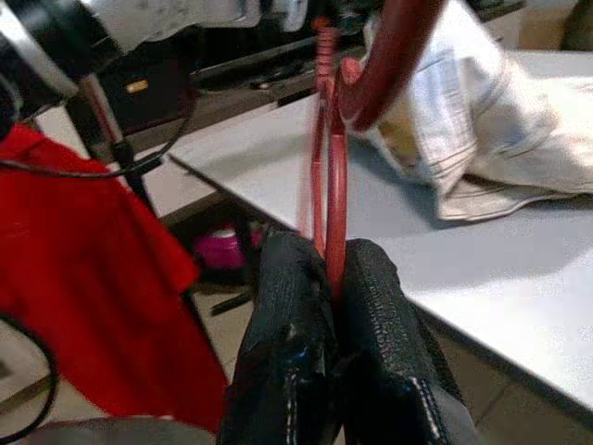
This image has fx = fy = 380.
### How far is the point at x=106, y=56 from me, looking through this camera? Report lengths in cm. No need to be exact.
Estimated at 27 cm.

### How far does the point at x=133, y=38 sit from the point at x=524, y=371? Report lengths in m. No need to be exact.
Approximately 0.33 m.

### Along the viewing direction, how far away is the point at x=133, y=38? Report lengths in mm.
The point at x=133, y=38 sits about 268 mm away.

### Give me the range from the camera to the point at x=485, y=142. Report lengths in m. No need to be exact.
Depth: 0.30 m.

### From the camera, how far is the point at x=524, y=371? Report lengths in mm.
Somewhere near 213 mm.

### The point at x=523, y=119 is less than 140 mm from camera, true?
no

